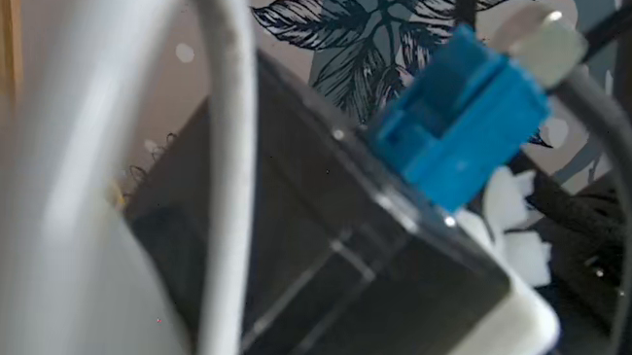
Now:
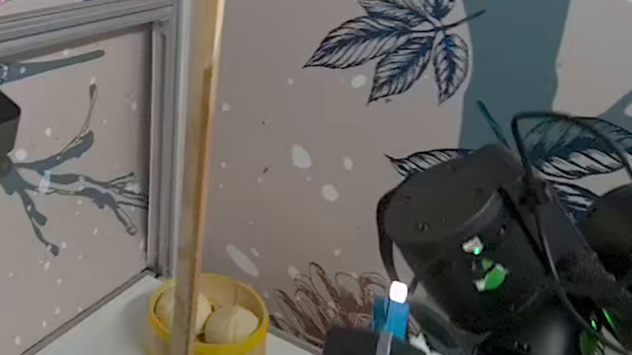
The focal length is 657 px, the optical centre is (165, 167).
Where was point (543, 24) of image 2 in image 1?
out of view
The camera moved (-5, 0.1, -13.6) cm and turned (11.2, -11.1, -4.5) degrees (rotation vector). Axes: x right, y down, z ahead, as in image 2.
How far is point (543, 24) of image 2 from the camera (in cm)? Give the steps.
Match in image 1: out of view, so can't triangulate
Estimated depth ≈ 70.0 cm
